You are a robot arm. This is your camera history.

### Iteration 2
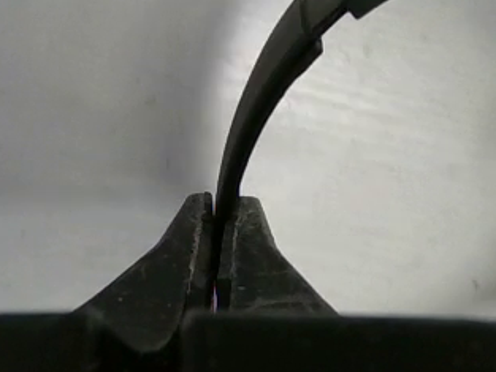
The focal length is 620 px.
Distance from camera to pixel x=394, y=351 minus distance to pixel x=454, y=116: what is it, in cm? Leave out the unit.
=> -14.8

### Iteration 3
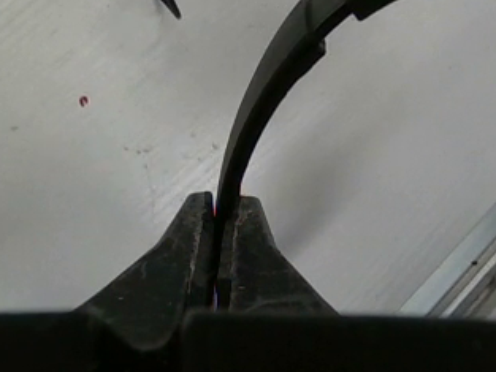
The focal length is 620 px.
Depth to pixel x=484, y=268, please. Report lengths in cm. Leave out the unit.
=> 35.3
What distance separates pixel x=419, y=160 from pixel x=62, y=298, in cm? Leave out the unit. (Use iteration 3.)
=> 19.1
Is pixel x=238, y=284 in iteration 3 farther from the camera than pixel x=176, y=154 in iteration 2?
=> nope

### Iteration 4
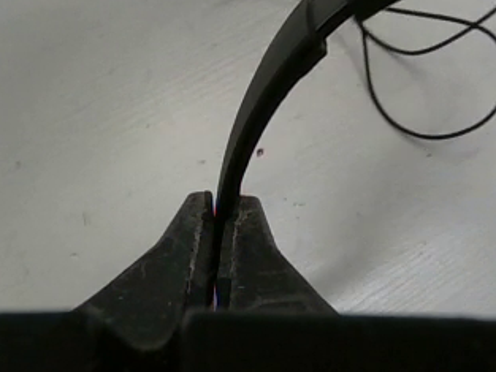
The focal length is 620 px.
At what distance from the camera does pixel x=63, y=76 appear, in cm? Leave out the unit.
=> 32.5
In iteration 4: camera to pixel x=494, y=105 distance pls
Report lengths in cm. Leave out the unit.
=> 35.1
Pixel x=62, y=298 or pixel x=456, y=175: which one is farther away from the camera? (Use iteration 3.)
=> pixel x=456, y=175

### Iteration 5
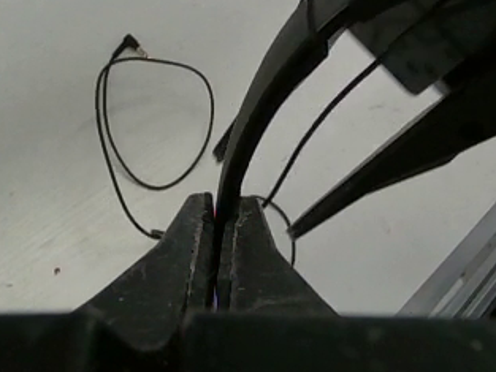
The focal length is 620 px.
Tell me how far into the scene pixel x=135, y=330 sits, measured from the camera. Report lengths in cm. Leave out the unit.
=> 7.4
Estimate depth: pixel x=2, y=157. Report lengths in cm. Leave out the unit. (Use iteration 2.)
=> 16.1
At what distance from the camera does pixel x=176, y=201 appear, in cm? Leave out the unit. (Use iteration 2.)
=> 17.9
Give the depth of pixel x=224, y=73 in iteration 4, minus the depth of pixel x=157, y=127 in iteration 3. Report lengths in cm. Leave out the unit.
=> 4.9
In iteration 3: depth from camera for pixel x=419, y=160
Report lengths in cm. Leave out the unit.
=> 33.0
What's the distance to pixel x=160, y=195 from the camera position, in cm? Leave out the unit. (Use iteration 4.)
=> 32.8
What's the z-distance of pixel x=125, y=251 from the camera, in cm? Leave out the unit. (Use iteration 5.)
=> 45.2
